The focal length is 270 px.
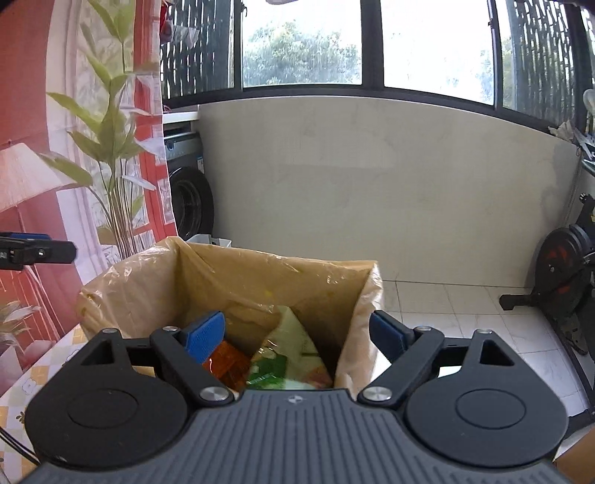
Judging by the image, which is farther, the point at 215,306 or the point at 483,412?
the point at 215,306

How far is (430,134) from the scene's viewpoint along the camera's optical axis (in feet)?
3.77

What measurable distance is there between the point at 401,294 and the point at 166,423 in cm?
150.8

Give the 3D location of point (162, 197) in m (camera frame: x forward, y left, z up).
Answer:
(0.780, 0.410, 0.151)

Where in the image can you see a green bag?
[288, 357]

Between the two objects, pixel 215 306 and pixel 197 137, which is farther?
pixel 197 137

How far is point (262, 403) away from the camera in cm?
5.4

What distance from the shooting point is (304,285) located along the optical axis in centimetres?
32.9

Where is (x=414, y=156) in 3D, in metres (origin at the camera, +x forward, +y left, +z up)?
(1.214, -0.577, 0.436)

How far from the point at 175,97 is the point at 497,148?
1852 millimetres

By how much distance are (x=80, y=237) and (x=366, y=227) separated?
1.26m

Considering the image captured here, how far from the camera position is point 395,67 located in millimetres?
1167

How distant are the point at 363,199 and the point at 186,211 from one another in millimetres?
893

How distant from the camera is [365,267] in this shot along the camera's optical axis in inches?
11.83

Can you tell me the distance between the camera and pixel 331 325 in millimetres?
325

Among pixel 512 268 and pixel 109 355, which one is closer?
pixel 109 355

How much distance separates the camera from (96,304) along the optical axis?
0.22m

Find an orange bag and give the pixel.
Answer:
(227,359)

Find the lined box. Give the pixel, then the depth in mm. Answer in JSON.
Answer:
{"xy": [238, 283], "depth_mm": 359}

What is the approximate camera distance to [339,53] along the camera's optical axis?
1198mm
